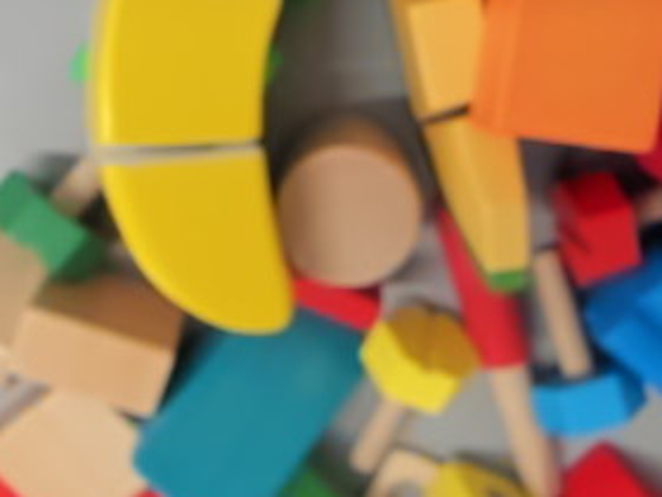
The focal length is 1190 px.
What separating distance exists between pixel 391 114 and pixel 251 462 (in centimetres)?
11.5

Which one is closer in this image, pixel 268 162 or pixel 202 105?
pixel 202 105

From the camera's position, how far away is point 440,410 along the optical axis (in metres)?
0.40

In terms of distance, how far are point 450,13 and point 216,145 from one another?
71mm

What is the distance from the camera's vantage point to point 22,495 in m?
0.40

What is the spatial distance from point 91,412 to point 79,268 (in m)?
0.05

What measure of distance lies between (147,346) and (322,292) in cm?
5.4

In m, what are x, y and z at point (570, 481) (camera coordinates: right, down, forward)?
(0.082, 0.080, 0.407)

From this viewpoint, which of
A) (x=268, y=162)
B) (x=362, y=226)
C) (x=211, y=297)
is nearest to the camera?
(x=211, y=297)

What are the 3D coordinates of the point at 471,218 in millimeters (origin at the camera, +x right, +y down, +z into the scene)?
(39, -8, 330)

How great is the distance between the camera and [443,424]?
1.329ft

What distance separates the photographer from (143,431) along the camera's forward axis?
14.09 inches

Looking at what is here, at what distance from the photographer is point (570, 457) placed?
41.2cm

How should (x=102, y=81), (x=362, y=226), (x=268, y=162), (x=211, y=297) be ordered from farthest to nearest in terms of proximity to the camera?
(x=268, y=162) > (x=362, y=226) > (x=211, y=297) > (x=102, y=81)

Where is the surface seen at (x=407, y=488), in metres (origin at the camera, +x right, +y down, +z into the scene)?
(0.027, 0.083, 0.414)

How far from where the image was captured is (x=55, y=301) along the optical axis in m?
0.36

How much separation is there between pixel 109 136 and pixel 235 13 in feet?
0.14

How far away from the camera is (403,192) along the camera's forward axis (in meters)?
0.34

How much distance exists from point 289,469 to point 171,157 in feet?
0.40

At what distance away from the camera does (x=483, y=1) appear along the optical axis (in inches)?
12.53

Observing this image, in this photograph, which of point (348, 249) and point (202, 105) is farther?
point (348, 249)

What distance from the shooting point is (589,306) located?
0.38m
